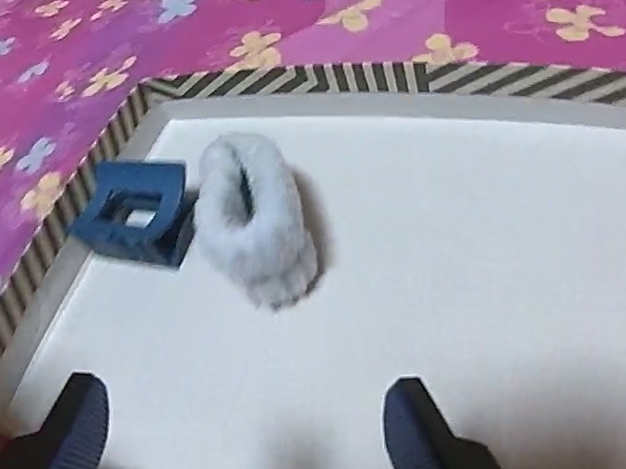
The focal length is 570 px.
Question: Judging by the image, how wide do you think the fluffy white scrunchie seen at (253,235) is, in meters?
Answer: 0.05 meters

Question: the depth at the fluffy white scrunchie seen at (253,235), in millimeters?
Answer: 220 millimeters

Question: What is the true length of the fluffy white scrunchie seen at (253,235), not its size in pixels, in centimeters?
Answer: 9 centimeters

